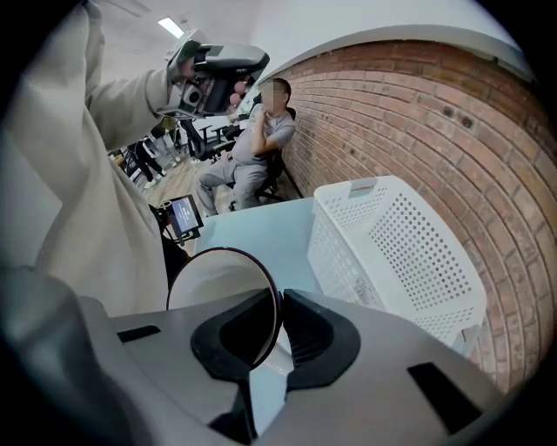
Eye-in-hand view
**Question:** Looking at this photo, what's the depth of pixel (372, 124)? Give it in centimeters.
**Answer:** About 45.7 cm

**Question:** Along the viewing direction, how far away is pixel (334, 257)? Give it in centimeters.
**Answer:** About 20.7 cm

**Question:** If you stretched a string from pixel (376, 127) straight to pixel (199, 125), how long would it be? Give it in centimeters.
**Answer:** About 351.3 cm

